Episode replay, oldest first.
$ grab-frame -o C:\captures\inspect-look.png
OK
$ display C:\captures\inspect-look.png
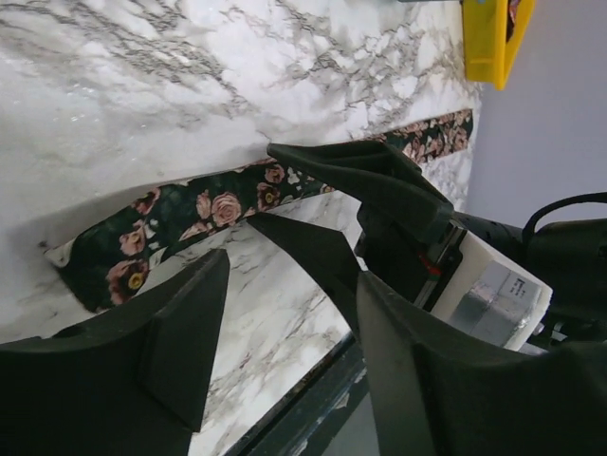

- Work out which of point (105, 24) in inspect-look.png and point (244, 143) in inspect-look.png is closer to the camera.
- Point (105, 24) in inspect-look.png is nearer.
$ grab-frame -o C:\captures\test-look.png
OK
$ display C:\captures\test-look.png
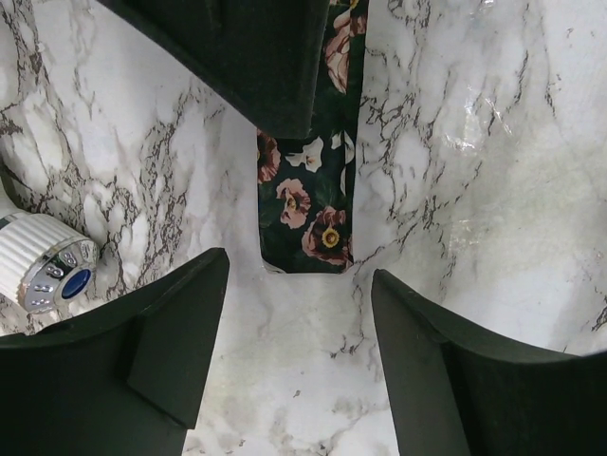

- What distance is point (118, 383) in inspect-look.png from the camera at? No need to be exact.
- I'd say 0.07 meters.
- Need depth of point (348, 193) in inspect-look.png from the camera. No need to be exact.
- Looks like 0.21 meters.
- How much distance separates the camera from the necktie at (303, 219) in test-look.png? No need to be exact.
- Depth: 0.14 meters.
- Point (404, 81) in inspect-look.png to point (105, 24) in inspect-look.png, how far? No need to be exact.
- Around 0.36 meters, point to point.
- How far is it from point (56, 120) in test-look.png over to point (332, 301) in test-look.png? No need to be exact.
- Around 0.15 meters.
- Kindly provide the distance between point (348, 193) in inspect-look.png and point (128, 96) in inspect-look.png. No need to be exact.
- Around 0.12 meters, point to point.
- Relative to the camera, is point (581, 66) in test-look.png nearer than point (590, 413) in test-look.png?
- no
